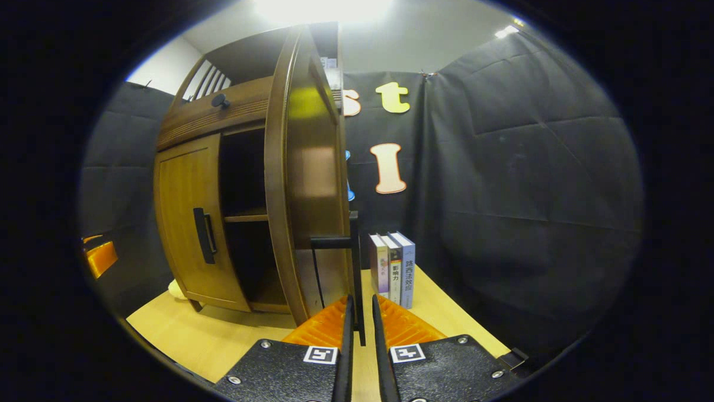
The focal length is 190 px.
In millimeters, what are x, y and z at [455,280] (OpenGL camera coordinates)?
(447, -401, -708)

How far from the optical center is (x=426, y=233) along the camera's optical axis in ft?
3.150

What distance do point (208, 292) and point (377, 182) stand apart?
0.944m

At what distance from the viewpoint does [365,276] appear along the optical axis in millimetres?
747

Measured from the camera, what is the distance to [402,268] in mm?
475

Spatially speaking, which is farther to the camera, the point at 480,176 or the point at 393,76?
the point at 393,76

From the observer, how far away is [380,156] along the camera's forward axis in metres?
1.018

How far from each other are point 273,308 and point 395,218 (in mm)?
813

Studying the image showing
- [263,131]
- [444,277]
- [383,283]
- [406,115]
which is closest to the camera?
[263,131]

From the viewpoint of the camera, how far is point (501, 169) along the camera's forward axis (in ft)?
1.745

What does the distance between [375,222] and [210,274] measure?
85.3cm

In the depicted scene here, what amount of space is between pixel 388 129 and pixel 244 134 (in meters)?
0.838

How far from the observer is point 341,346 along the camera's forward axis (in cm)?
6.3

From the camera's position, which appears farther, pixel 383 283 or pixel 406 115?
pixel 406 115

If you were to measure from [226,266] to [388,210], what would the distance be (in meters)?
0.852

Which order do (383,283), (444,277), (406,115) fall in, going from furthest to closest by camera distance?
(406,115) > (444,277) > (383,283)

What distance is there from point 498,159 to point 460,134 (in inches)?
9.88

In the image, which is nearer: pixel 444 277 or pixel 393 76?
pixel 444 277

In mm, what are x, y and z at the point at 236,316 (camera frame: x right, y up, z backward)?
(-398, -419, -416)

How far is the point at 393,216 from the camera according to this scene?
3.415ft

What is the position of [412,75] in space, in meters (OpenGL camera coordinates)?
(0.382, 1.007, -1.013)

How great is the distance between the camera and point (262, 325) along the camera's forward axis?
0.392m

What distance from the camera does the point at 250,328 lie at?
364mm
